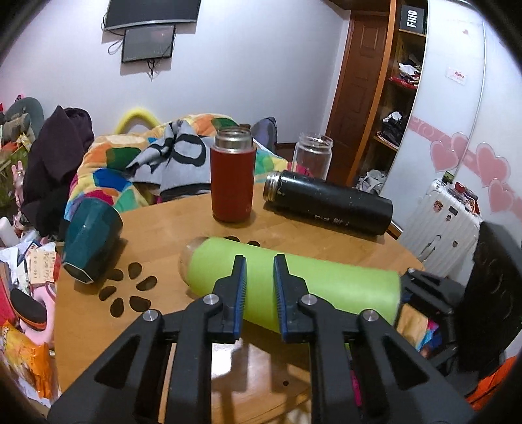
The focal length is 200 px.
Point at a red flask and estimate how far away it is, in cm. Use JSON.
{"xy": [233, 175], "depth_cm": 24.7}
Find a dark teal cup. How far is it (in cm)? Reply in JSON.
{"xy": [91, 239], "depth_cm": 15.9}
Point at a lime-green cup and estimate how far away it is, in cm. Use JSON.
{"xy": [327, 287], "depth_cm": 11.2}
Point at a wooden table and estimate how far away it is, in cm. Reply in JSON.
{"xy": [157, 234], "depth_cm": 25.3}
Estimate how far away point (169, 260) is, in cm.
22.0
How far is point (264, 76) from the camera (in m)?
1.631
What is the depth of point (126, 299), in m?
0.164
